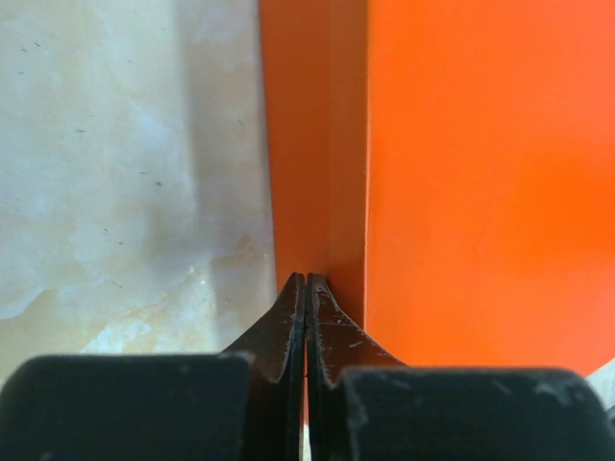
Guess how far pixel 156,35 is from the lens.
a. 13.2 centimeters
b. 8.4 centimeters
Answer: a.
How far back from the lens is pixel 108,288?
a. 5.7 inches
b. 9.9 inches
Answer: a.
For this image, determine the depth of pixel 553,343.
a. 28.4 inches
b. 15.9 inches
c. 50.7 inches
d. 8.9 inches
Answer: d.
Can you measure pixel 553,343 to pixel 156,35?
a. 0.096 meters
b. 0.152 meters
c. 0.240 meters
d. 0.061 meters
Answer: c.
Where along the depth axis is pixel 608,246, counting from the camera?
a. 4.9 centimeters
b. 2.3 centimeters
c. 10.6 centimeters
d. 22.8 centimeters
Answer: d.
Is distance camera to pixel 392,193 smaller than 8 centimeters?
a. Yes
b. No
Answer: b.
